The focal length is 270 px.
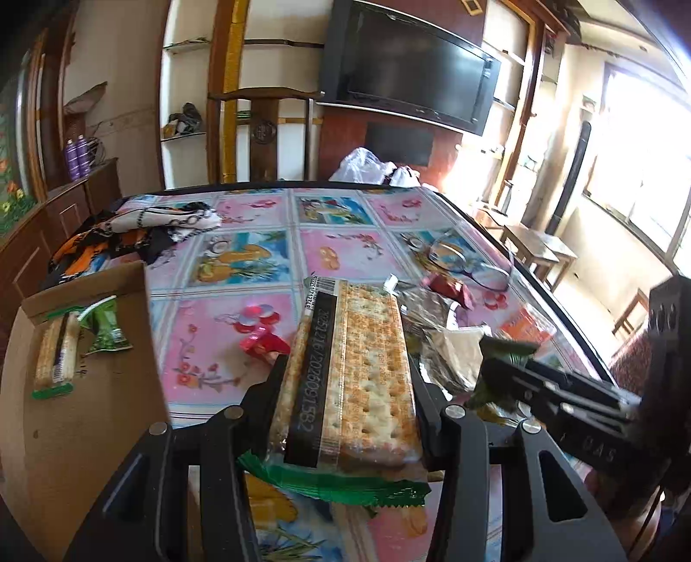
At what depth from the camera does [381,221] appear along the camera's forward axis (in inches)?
18.14

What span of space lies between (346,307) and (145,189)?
171.7cm

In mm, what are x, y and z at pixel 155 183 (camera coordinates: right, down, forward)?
(-1116, -634, 1185)

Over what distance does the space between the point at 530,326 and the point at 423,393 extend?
0.857 ft

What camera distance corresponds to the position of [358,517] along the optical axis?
0.128 metres

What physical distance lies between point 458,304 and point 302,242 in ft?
0.740

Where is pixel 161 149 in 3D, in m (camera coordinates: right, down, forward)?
(-0.911, -0.707, 0.951)

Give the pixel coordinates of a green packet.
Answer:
(106,330)

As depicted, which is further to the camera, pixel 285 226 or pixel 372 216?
pixel 372 216

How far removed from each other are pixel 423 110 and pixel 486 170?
0.925m

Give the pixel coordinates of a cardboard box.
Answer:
[82, 389]

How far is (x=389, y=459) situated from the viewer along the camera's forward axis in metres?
0.065

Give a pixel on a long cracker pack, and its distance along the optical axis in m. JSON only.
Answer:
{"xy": [349, 371], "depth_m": 0.088}

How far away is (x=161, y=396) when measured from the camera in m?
0.167

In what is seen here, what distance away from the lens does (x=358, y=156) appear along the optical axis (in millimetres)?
1414

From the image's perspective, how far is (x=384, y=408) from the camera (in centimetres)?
8.0

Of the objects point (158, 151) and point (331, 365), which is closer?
point (331, 365)

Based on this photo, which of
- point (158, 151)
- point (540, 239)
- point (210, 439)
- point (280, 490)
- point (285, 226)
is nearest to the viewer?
point (210, 439)

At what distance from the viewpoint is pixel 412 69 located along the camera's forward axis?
110.7 cm

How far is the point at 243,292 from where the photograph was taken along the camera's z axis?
0.277 meters
